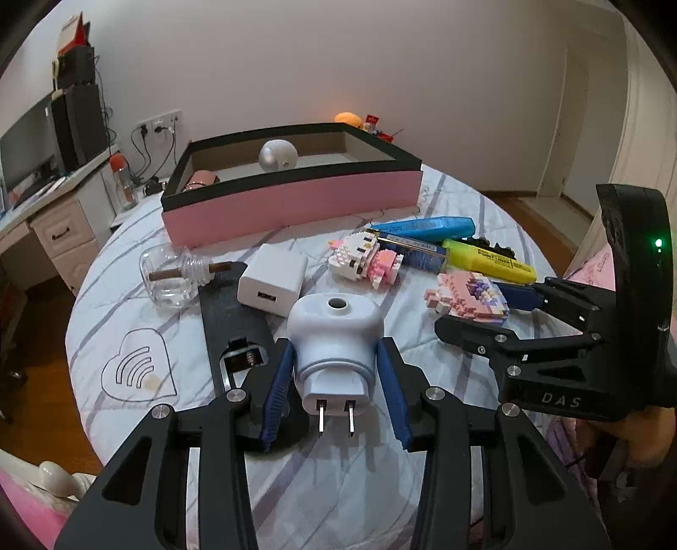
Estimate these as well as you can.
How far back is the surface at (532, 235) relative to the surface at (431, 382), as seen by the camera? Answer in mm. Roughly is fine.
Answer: ~1546 mm.
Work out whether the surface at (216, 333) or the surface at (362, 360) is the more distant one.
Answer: The surface at (216, 333).
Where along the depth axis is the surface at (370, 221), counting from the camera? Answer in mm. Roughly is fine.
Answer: ~266 mm.
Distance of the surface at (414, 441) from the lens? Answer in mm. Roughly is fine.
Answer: ~62 mm.
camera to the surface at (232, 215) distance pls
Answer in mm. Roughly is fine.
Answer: ~229 mm.
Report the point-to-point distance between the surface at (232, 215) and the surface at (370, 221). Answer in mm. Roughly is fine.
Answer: ~138 mm.
